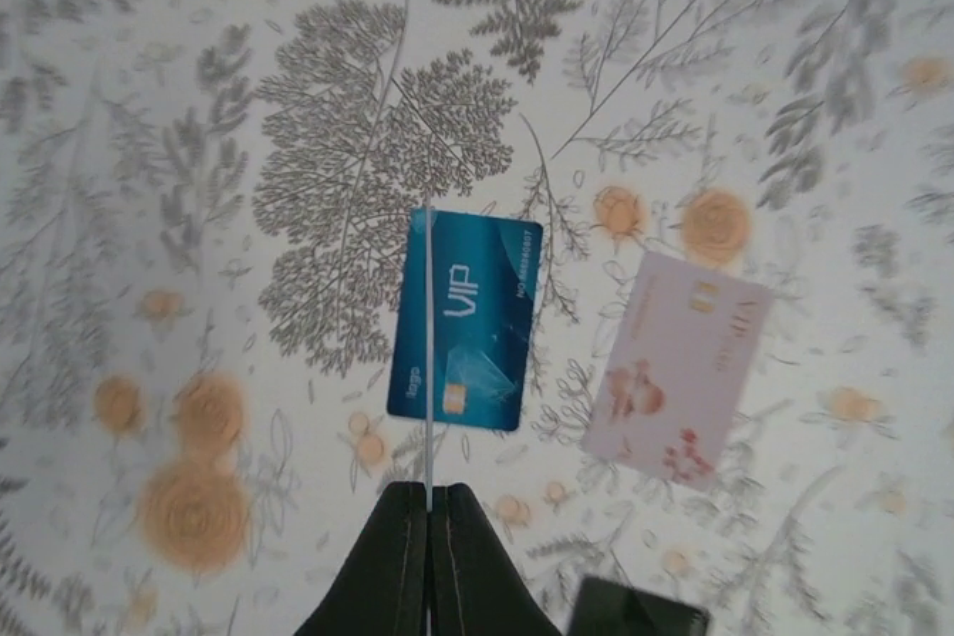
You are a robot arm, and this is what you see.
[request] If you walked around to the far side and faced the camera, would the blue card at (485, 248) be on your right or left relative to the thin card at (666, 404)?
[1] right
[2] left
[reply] [1]
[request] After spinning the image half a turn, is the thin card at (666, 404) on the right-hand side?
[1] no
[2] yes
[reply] [1]
